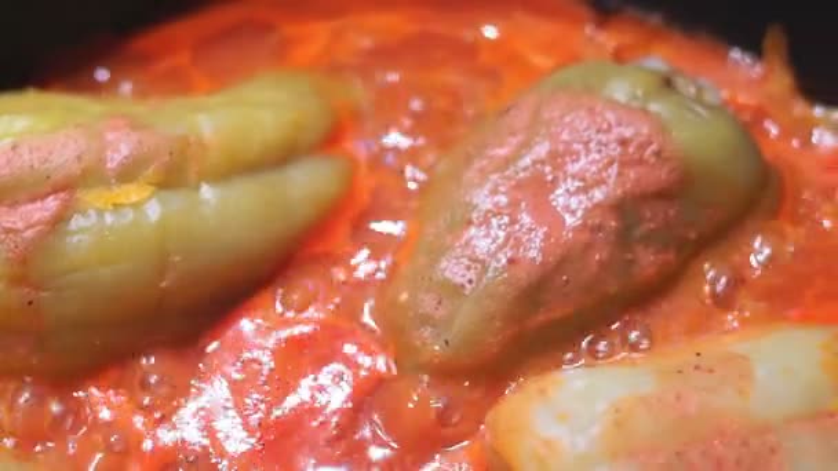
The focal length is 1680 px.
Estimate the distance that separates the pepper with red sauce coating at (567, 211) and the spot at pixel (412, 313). It's about 4.0 centimeters.
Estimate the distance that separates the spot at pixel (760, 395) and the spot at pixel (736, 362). It's about 1.0 centimeters.
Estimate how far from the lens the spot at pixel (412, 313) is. It's 36.6 centimeters away.
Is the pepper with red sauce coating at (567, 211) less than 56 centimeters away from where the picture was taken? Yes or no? yes
